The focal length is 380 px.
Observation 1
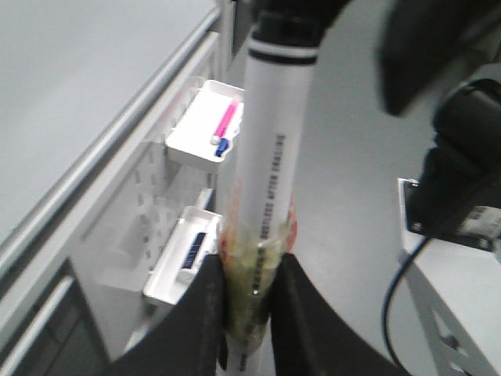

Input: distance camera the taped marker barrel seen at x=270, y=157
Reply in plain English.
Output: From the lens, the taped marker barrel seen at x=270, y=157 is about 81 millimetres away.
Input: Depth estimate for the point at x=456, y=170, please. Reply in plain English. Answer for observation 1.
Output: The estimated depth of the point at x=456, y=170 from the camera is 346 millimetres.
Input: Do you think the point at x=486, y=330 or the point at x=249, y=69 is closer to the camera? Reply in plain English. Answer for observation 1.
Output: From the camera's viewpoint, the closer of the point at x=486, y=330 and the point at x=249, y=69 is the point at x=249, y=69.
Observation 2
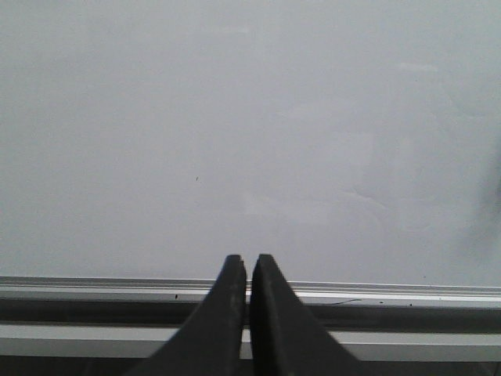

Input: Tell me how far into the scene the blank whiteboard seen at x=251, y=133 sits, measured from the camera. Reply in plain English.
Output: As far as I can tell, the blank whiteboard seen at x=251, y=133 is 270 millimetres from the camera.
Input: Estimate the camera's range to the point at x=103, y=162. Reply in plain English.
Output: The camera sees the point at x=103, y=162 at a depth of 273 millimetres.
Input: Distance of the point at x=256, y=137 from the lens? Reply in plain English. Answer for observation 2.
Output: The point at x=256, y=137 is at a depth of 271 millimetres.
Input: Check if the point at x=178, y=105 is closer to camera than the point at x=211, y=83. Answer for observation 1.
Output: yes
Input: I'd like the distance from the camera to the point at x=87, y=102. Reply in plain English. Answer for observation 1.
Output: As far as I can tell, the point at x=87, y=102 is 314 millimetres from the camera.
